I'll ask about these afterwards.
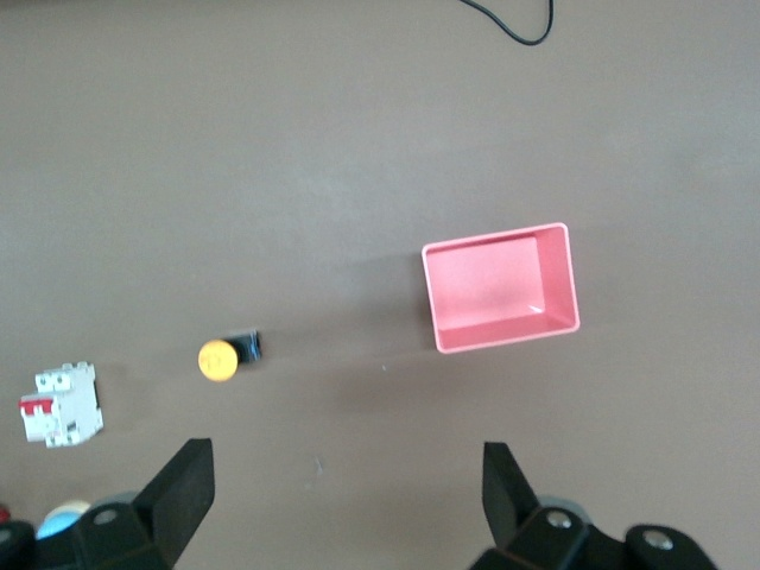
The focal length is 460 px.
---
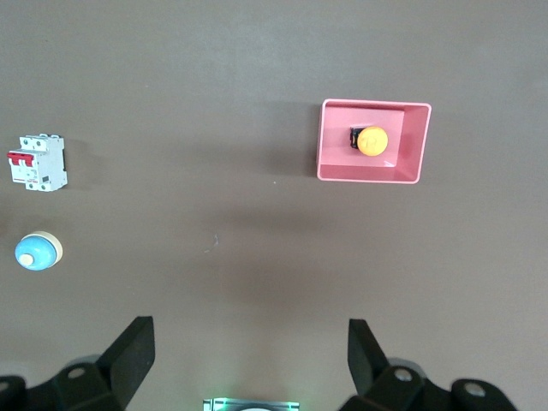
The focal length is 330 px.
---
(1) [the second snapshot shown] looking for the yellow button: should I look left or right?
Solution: right
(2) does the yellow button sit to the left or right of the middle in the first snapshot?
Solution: left
